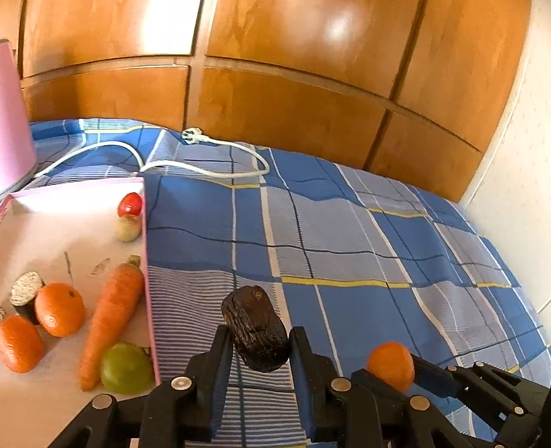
[request] Compare the spot at (456, 194) with the spot at (295, 412): which one is closer to the camera?
[reply] That's the spot at (295, 412).
[request] Work out how far the spot at (333, 196) is from the camera's viewpoint.
[reply] The depth is 38.6 cm.
[request] Check whether the spot at (271, 39) lies at a greater depth than the spot at (461, 152). True or false?
[reply] false
[request] Length of the straight line joining the spot at (113, 445) and the spot at (461, 152)?
[reply] About 79.5 cm.
